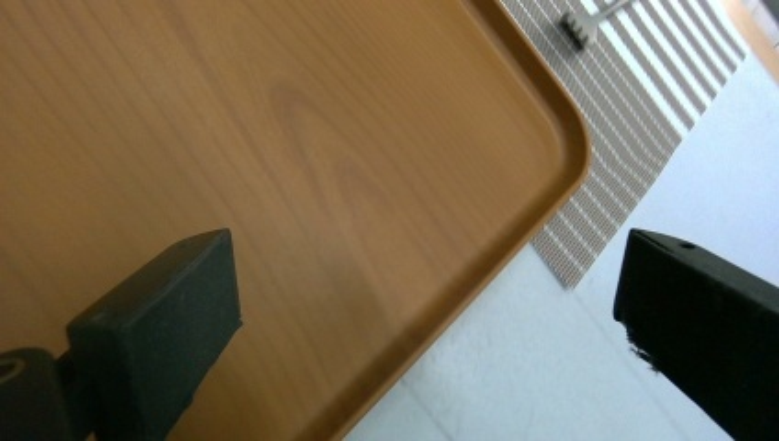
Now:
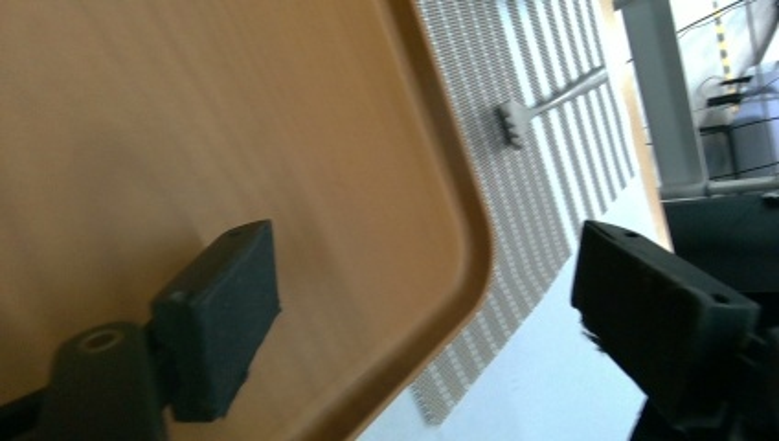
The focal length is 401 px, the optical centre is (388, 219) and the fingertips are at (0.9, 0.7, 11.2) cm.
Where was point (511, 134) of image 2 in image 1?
[581, 40]
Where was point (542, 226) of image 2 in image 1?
[639, 116]
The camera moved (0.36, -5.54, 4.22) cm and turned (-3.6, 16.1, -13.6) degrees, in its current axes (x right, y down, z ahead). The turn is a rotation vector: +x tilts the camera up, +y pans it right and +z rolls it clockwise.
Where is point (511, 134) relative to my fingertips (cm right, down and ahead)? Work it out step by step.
In image 1: (581, 40)
Lens distortion: small
With the camera's turn undone = (581, 40) rotated by (3.6, -16.1, 13.6) degrees = (495, 63)
Disparity in y = 63 - 134 = -71 px
Pixels from centre = 63 - 219 = -156 px
Depth = (focal length * move down - pixels from centre * move ahead) / disparity = (401 * (-5.54) - (-156) * 4.22) / (-71) = (-2221.54 - (-658.32)) / (-71) = -1563.22 / (-71) = 22.0 cm
Right of the camera = (x - centre x) * depth / focal length = (511 - 388) * 22.0 / 401 = 6.7 cm
Down from the camera = (y - centre y) * depth / focal length = (134 - 219) * 22.0 / 401 = -4.7 cm
Offset = (right, down, depth) - fingertips = (6.7, -4.7, 22.0) - (0.9, 0.7, 11.2) = (5.8, -5.4, 10.8) cm
Is that point where the fingertips would close? no
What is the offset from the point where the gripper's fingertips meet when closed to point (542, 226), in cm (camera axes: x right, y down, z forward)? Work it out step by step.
In image 1: (639, 116)
Lens distortion: small
With the camera's turn undone = (639, 116) rotated by (3.6, -16.1, 13.6) degrees = (523, 147)
Disparity in y = 147 - 226 = -79 px
Pixels from centre = 147 - 219 = -72 px
Depth = (focal length * move down - pixels from centre * move ahead) / disparity = (401 * (-5.54) - (-72) * 4.22) / (-79) = (-2221.54 - (-303.84)) / (-79) = -1917.7 / (-79) = 24.3 cm
Right of the camera = (x - centre x) * depth / focal length = (542 - 388) * 24.3 / 401 = 9.3 cm
Down from the camera = (y - centre y) * depth / focal length = (226 - 219) * 24.3 / 401 = 0.4 cm
Offset = (right, down, depth) - fingertips = (9.3, 0.4, 24.3) - (0.9, 0.7, 11.2) = (8.4, -0.3, 13.1) cm
Is that point where the fingertips would close? no
